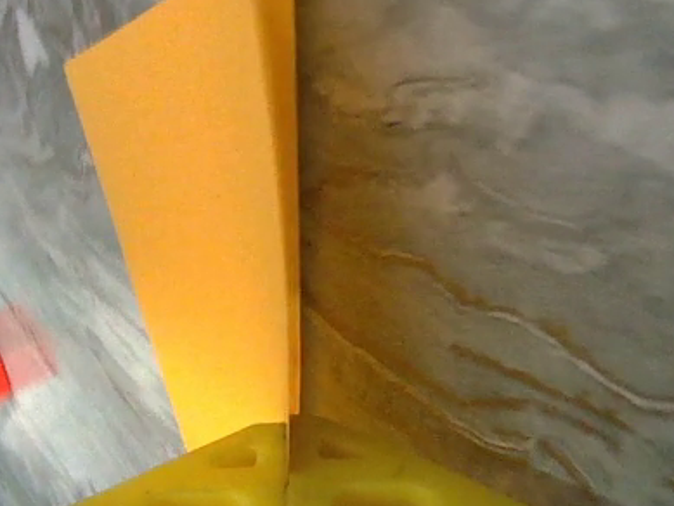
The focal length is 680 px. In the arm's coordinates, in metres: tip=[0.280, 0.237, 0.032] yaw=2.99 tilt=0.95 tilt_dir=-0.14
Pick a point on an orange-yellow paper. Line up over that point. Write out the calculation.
Orange-yellow paper: at (186, 94)
Going straight down, the gripper lands at: (380, 400)
Offset right in the image ~ -0.044 m
Offset up in the image ~ 0.039 m
Image right, in the arm's axes = (cos(yaw), sin(yaw)) = (cos(2.99), sin(2.99)) = (-0.989, 0.151)
Image up, in the arm's axes = (-sin(yaw), cos(yaw)) = (-0.151, -0.989)
Move = offset right * image right + offset up * image up = -0.044 * (-0.989, 0.151) + 0.039 * (-0.151, -0.989) = (0.038, -0.045) m
Goal = tip + move = (0.280, 0.237) + (0.038, -0.045) = (0.318, 0.192) m
Length of the move = sqrt(0.038**2 + (-0.045)**2) = 0.059 m
Lined up already (within 0.02 m)? 0.059 >= 0.02, so no
